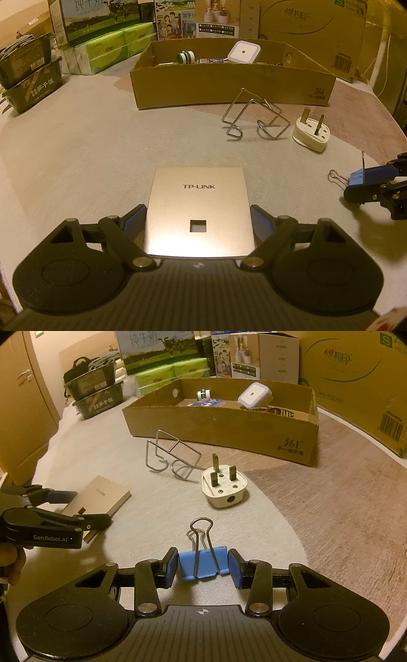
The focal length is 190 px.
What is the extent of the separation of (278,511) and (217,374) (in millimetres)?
659

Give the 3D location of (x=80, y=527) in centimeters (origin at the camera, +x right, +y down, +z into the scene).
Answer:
(-12.7, 2.1, 16.7)

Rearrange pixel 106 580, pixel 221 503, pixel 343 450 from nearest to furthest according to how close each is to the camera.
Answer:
pixel 106 580 → pixel 221 503 → pixel 343 450

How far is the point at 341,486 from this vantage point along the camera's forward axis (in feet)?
0.667

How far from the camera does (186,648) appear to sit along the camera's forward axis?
4.1 cm

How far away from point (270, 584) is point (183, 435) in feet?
0.901

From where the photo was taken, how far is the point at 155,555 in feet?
0.591

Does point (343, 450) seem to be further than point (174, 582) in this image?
Yes

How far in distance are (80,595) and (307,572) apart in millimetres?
99

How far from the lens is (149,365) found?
507mm

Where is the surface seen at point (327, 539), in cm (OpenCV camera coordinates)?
(12.6, 3.3, 16.2)

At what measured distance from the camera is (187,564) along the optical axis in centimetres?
14.3

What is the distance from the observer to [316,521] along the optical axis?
7.00 inches

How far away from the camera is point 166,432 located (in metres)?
0.306

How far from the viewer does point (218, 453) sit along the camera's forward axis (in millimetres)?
271

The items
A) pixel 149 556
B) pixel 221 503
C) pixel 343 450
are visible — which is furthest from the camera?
pixel 343 450

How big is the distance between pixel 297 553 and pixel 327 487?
0.356 ft

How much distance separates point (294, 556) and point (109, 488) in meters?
0.243

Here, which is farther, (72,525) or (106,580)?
(72,525)

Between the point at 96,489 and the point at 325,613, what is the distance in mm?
285

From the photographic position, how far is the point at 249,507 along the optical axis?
203mm

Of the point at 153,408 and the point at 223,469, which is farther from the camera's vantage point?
the point at 153,408

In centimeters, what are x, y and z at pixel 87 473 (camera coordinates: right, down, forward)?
(-20.8, -6.1, 29.6)
